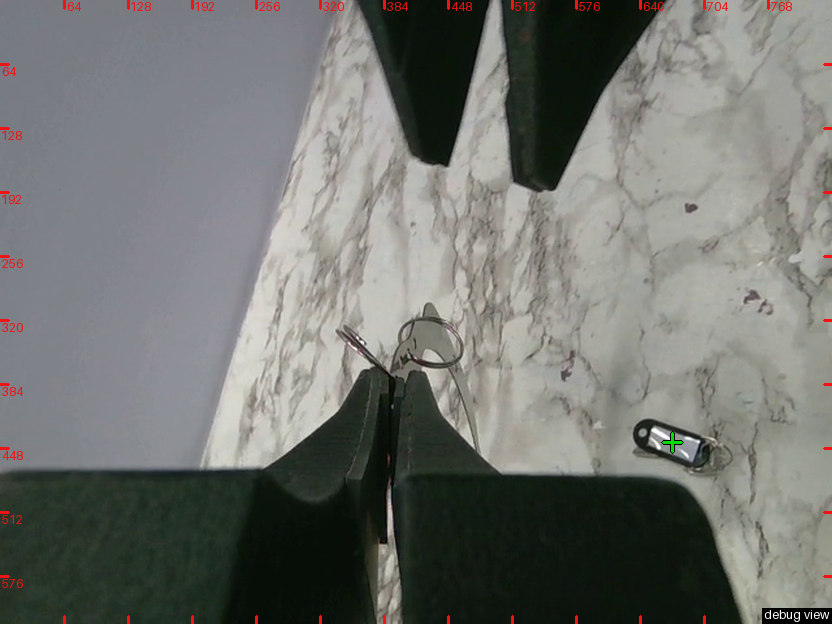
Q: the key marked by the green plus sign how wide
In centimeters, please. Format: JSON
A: {"value_cm": 2.1}
